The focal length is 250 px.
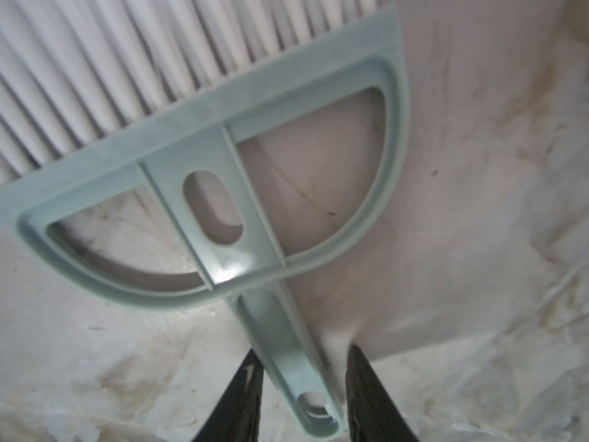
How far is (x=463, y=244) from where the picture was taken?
74 mm

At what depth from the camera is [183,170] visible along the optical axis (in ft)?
0.208

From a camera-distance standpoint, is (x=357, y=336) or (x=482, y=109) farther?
(x=357, y=336)

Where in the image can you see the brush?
(185, 146)

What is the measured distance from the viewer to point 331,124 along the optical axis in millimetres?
63

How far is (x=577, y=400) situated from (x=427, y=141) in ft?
0.420

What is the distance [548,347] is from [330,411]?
0.281 feet

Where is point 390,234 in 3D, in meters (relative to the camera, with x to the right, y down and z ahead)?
(0.029, 0.004, 0.074)

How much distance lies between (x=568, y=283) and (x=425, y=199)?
0.191 feet

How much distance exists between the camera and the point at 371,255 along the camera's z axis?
7.7 centimetres

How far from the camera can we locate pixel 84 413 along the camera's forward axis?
0.116 metres

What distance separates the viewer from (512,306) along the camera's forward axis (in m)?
0.082

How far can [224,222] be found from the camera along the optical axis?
0.241ft

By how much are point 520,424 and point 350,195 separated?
0.426 ft

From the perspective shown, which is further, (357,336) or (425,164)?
(357,336)

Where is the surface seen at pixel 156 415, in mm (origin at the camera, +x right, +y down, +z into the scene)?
(-62, 82, 114)

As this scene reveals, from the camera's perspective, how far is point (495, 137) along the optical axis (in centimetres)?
6.2
